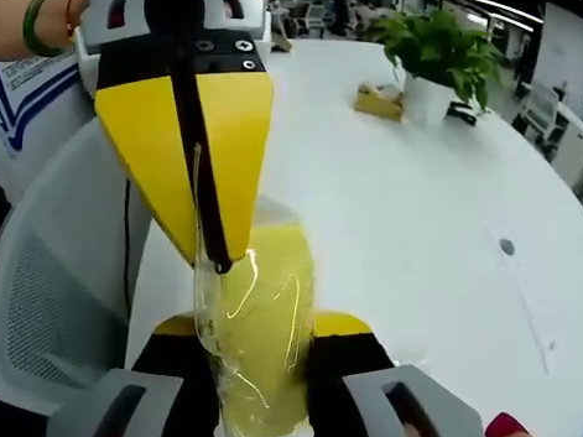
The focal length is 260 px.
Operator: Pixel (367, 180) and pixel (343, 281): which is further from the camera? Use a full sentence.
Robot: Between pixel (367, 180) and pixel (343, 281), the object deeper in the scene is pixel (367, 180).
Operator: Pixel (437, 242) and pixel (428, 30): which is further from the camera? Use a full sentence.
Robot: Between pixel (437, 242) and pixel (428, 30), the object deeper in the scene is pixel (428, 30).
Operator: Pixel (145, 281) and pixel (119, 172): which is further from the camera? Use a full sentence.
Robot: Between pixel (145, 281) and pixel (119, 172), the object deeper in the scene is pixel (119, 172).
